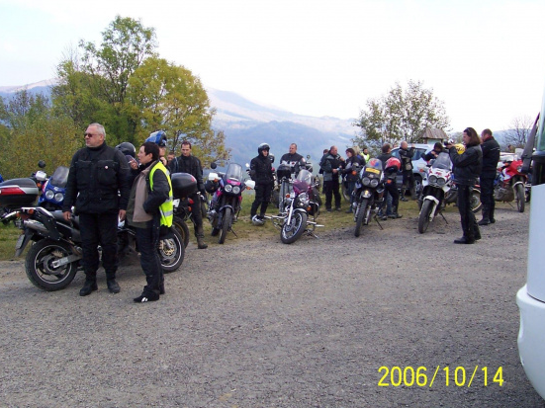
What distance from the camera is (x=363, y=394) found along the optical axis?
10.2 ft

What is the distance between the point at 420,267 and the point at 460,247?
178 centimetres

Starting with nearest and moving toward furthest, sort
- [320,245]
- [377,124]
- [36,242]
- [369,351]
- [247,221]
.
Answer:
[369,351]
[36,242]
[320,245]
[247,221]
[377,124]

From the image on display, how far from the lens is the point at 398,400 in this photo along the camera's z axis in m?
3.05

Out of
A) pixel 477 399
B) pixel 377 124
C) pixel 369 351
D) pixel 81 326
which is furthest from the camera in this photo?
pixel 377 124

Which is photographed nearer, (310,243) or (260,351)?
(260,351)

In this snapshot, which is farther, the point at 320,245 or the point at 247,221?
the point at 247,221

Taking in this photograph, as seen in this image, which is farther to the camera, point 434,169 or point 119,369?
point 434,169

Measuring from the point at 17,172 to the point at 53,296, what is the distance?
14474mm

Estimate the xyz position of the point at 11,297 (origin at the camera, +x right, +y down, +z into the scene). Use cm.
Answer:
(-306, 110, 550)

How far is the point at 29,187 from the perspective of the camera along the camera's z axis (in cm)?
641

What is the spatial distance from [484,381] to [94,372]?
2789 millimetres

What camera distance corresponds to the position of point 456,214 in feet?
38.1

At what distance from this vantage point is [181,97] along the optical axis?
146ft

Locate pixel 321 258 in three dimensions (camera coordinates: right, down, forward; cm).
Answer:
(78, 86, 753)

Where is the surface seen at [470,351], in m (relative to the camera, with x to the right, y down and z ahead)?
(1.56, 1.16, 3.79)

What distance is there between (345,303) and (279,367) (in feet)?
5.54

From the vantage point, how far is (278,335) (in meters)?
4.19

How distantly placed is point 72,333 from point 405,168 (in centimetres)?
1203

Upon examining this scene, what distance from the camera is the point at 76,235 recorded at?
582 centimetres

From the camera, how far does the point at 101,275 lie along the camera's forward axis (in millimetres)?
6566

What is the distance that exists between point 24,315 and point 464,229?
698cm

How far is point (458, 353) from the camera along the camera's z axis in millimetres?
3754
